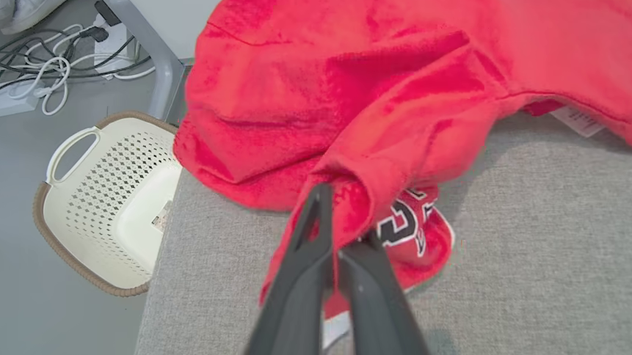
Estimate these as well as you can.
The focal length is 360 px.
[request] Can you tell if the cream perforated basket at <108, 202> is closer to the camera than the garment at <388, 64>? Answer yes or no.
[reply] No.
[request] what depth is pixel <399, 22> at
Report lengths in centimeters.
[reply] 19.5 cm.
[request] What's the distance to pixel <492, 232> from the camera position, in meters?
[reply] 0.193 m.
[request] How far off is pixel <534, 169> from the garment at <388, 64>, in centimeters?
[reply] 10.6 cm.
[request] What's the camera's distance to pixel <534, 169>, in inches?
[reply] 7.9 in.
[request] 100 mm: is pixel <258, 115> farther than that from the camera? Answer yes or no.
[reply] Yes.
